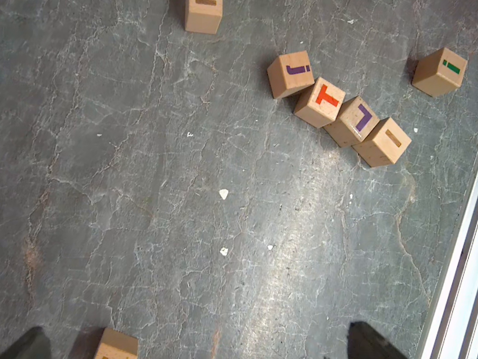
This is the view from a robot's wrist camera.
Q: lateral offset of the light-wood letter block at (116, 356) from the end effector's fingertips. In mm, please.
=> Left by 60 millimeters.
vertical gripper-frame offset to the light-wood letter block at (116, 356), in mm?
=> Down by 128 millimeters.
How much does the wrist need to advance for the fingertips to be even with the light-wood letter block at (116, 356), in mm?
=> 78 millimeters.
